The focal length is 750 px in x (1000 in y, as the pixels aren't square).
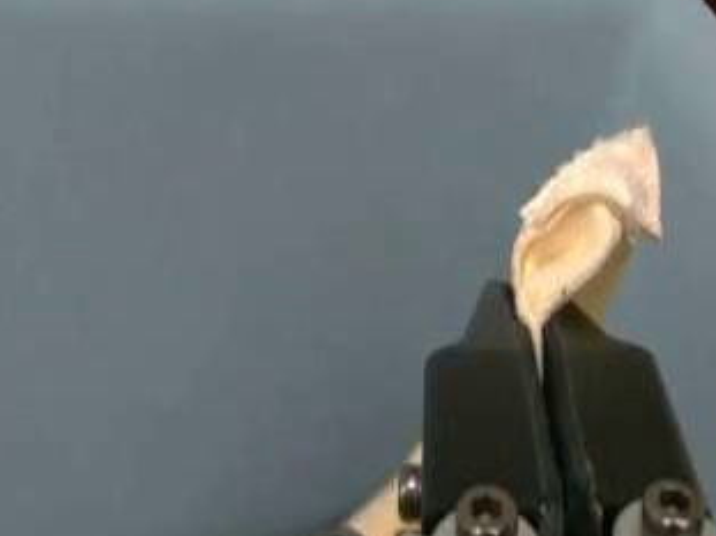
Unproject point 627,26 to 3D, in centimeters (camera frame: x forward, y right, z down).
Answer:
(64.6, 23.9, -16.1)

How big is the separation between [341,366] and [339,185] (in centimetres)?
12.1

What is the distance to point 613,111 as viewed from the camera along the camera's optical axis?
2.162 ft

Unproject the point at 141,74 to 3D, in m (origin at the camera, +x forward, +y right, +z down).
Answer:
(0.507, -0.137, -0.092)

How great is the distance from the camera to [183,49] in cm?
51.5

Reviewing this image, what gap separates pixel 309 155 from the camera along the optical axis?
0.57 m

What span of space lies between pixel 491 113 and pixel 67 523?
40.7cm

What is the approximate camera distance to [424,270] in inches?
25.05

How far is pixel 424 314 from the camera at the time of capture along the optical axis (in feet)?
2.13

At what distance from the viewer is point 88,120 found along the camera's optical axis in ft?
1.64

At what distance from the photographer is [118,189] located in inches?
20.49

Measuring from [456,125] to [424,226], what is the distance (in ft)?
0.22

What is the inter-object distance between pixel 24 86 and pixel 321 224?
21.0cm

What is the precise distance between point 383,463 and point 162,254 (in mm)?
254

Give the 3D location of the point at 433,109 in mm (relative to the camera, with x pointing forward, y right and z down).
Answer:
(598, 62, -94)

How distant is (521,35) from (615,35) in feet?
0.32

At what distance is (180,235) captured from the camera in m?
0.55

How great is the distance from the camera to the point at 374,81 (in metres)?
0.57

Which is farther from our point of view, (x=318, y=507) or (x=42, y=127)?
(x=318, y=507)
